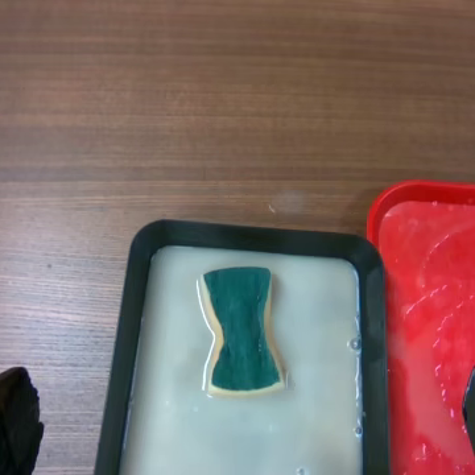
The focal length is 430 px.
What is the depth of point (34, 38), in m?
0.430
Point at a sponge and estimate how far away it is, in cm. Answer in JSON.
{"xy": [243, 374], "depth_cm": 29.6}
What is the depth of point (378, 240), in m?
0.362
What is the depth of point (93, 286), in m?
0.344
